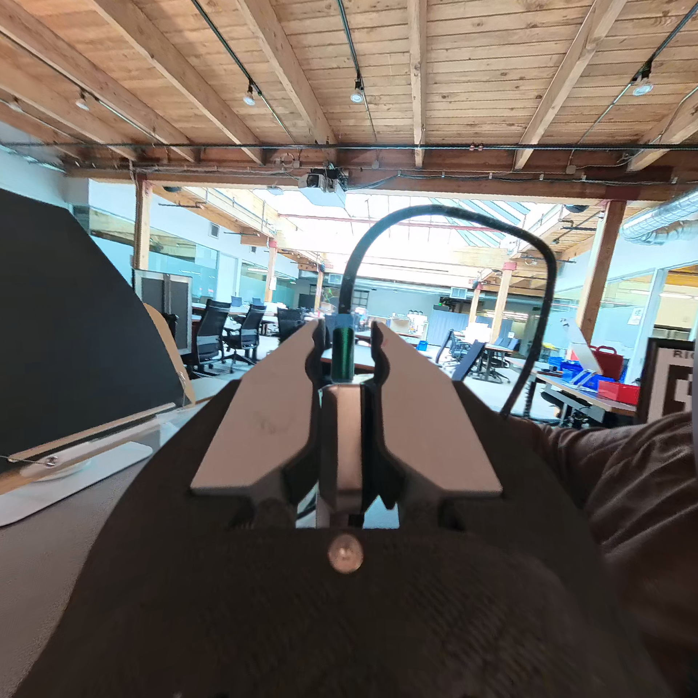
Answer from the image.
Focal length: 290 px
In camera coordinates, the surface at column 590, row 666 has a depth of 0.039 m.
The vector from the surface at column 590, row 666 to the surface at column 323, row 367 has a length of 2.155 m.
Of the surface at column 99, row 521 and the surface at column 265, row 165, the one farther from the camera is the surface at column 265, row 165.
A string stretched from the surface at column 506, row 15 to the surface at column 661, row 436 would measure 3.373 m.
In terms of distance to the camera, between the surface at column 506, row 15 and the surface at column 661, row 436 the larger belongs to the surface at column 506, row 15.
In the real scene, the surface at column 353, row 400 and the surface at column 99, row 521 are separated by 0.467 m, point to point.
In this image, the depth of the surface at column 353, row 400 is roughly 0.101 m.
